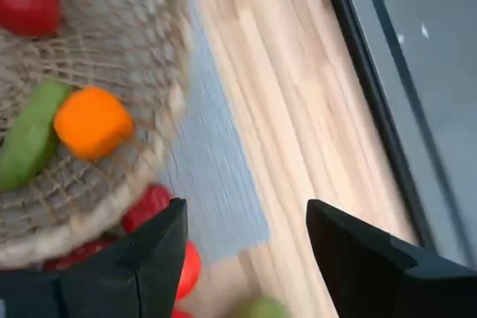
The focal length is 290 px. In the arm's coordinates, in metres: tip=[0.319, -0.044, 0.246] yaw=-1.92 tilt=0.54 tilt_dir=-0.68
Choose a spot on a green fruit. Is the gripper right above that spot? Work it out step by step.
Green fruit: at (30, 140)
Where the gripper would land: (194, 206)
Error right in the image ≈ -0.171 m
Error up in the image ≈ 0.064 m
Image right, in the arm's axes = (cos(yaw), sin(yaw)) = (cos(-1.92), sin(-1.92)) = (-0.342, -0.940)
Image up, in the arm's axes = (-sin(yaw), cos(yaw)) = (0.940, -0.342)
Move = error right · image right + error up · image up = -0.171 · (-0.342, -0.940) + 0.064 · (0.940, -0.342) = (0.119, 0.139) m
New position = tip + move = (0.319, -0.044) + (0.119, 0.139) = (0.438, 0.095) m
Distance to move = √(0.119² + 0.139²) = 0.183 m
Lined up (within 0.02 m)? 0.183 ≥ 0.02, so no
